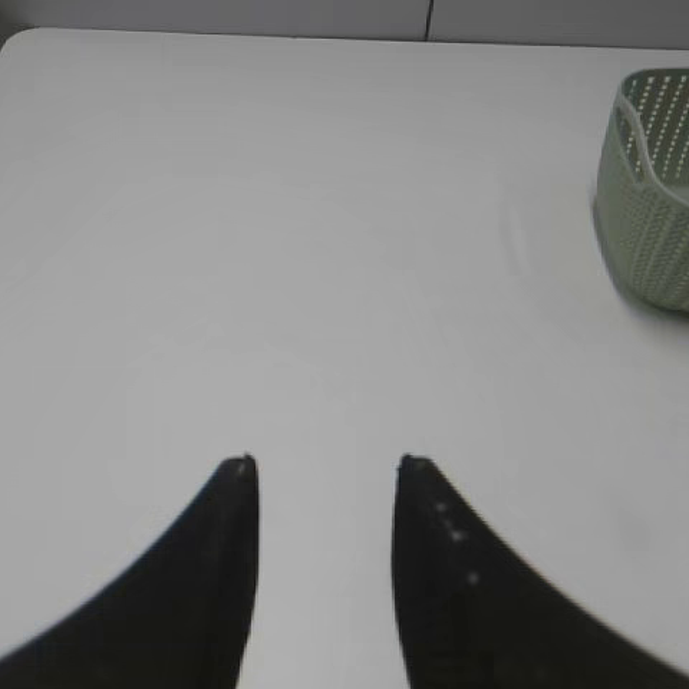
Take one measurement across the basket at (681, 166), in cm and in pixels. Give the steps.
Physical size ~ 16.6 cm
Edges: (681, 69), (681, 313)
Apparent size = 313 - 69 = 244 px
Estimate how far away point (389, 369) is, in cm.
42.4
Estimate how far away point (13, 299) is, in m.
0.45
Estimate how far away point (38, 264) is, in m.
0.47
